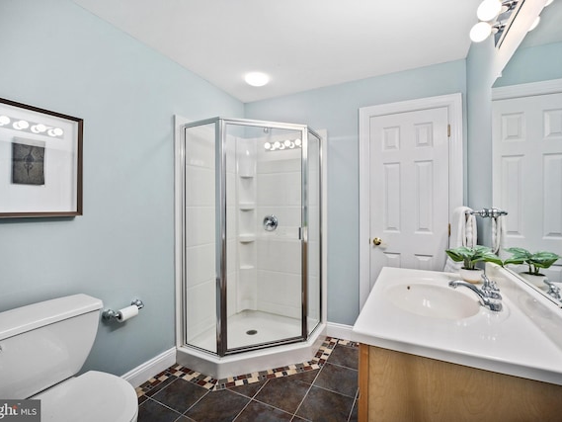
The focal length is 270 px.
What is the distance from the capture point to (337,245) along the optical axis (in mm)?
2410

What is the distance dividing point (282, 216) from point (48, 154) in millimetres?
1583

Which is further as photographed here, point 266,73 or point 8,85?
point 266,73

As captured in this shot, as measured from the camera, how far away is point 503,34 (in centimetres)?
127

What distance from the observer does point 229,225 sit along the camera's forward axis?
2.20 metres

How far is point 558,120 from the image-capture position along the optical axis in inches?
31.9

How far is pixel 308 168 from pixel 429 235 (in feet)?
3.60

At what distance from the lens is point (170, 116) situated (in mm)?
2013

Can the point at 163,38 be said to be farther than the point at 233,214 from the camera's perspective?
No

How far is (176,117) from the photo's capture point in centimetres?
204

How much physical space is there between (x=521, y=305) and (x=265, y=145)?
198 cm

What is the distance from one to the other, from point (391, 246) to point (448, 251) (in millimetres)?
716

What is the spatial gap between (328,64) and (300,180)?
93cm

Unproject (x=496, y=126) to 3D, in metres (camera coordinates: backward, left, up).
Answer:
(-1.30, -1.08, 0.42)

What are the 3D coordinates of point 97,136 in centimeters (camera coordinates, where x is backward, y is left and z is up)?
(-157, 106, 43)

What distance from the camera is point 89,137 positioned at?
1.53m

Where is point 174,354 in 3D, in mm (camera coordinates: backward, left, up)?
(-2039, 804, -1084)

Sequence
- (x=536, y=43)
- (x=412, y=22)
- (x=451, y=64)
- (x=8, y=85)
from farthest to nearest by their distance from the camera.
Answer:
(x=451, y=64)
(x=412, y=22)
(x=8, y=85)
(x=536, y=43)

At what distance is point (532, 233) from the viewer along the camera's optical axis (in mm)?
974

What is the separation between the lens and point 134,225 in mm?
1774

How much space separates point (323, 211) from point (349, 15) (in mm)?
1451

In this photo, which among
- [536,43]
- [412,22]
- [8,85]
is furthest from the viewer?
[412,22]

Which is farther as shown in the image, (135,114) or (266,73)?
(266,73)
